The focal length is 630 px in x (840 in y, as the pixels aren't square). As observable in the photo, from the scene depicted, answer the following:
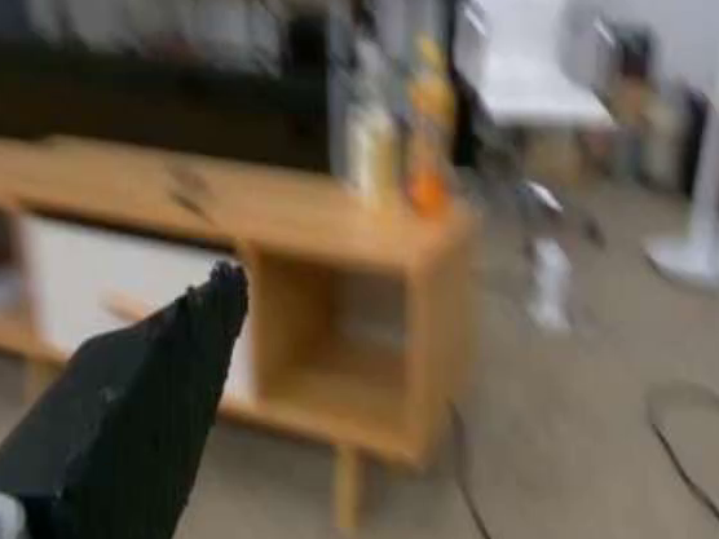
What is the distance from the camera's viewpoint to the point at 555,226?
2338mm

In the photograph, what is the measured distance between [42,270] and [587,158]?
2.571 meters

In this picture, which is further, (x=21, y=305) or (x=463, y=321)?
(x=21, y=305)

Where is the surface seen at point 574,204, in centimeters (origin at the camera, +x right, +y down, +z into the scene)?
(92.3, -21.0, 258.4)

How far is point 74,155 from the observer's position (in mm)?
1378

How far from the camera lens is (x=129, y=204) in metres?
1.096

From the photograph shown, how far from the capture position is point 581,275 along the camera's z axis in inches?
76.60

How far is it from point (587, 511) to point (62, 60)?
1283 mm

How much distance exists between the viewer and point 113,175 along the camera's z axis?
125.9 centimetres

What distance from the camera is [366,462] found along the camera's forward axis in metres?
1.194

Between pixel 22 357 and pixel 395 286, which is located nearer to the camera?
pixel 395 286

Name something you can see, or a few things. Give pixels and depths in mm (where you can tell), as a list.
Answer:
- wooden cabinet [221,251]
- white chair [519,43]: 2359 mm

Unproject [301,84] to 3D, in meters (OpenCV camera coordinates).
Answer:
(-0.101, -0.262, 1.222)

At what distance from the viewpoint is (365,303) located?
1248mm

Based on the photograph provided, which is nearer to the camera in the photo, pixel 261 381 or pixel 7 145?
pixel 261 381

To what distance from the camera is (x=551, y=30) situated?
7.765ft

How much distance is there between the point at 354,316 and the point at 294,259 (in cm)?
20.8

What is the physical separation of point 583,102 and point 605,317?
0.692m
